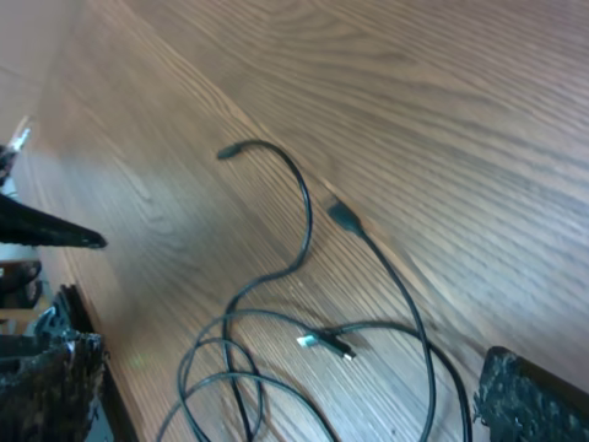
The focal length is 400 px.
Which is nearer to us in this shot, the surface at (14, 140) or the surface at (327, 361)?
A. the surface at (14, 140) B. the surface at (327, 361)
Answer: B
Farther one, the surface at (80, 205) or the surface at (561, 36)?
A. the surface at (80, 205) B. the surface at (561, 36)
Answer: A
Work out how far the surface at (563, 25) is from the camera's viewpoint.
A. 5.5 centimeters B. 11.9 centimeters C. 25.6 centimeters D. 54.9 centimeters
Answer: C
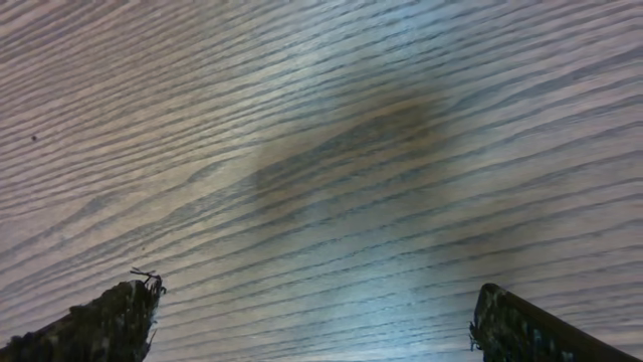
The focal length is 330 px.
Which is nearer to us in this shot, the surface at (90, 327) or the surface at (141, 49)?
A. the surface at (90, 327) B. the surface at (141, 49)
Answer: A
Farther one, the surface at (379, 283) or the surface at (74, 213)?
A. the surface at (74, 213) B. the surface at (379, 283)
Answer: A
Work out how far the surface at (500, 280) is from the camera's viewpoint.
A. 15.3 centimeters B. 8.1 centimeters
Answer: A
